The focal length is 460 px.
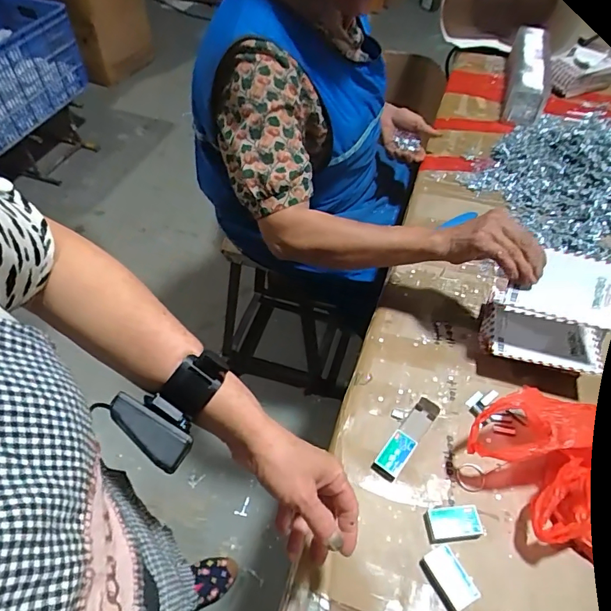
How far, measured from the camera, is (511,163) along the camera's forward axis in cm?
87.0

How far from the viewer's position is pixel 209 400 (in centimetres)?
35.6

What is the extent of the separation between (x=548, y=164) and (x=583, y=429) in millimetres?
567

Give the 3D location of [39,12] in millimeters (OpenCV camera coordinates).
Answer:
(-1089, -1201, 1880)

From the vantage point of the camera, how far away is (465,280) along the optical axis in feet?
2.329

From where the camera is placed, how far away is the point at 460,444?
54.6 centimetres

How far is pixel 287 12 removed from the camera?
651mm

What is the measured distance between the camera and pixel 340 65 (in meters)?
0.753

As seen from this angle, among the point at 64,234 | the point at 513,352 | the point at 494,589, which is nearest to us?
the point at 64,234

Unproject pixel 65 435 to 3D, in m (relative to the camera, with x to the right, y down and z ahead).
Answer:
(-0.103, 0.056, 0.197)

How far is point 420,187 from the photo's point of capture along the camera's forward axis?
843 mm

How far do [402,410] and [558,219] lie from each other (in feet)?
1.581

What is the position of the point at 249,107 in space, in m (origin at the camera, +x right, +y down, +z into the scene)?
(-0.075, -0.269, 0.623)

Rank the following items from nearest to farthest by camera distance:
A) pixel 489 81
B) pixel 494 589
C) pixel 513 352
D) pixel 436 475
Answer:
pixel 494 589 → pixel 436 475 → pixel 513 352 → pixel 489 81

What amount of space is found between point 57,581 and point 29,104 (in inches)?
81.34

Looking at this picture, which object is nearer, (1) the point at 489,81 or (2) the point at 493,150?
(2) the point at 493,150

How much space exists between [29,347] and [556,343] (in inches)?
23.06

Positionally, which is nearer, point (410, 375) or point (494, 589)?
point (494, 589)

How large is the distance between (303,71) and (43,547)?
0.646 metres

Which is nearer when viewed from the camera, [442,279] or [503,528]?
[503,528]

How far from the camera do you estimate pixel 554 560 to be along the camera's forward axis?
0.471m

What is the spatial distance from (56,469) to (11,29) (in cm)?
253.8

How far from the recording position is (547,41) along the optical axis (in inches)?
45.75
